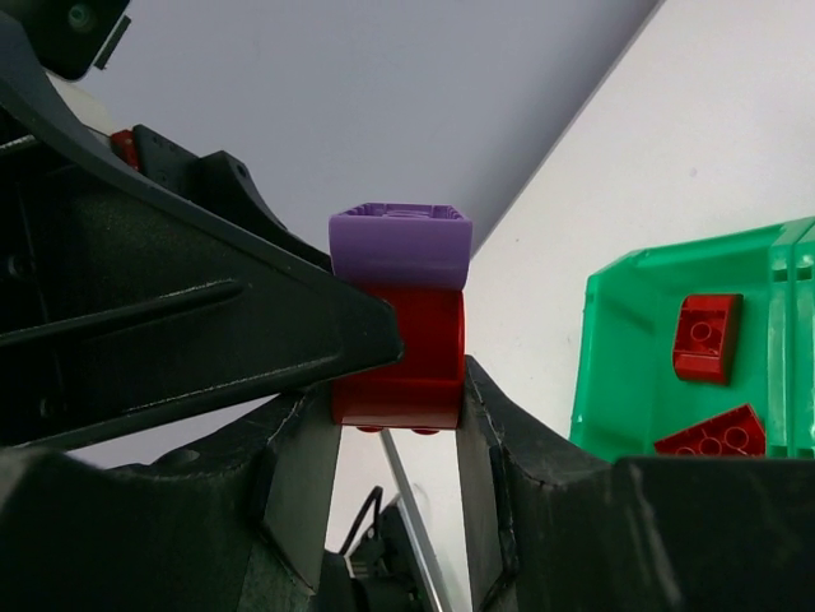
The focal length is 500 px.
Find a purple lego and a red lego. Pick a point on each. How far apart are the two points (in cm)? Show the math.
Purple lego: at (405, 245), depth ~ 11.1 cm
Red lego: at (708, 318), depth ~ 33.4 cm
Offset across the image ~ 20.0 cm
Depth offset = 33.4 - 11.1 = 22.3 cm
Straight-line distance = sqrt(offset across the image**2 + depth offset**2) = sqrt(20.0**2 + 22.3**2) = 30.0 cm
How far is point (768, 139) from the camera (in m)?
0.356
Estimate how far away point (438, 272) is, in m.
0.114
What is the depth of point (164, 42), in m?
0.405
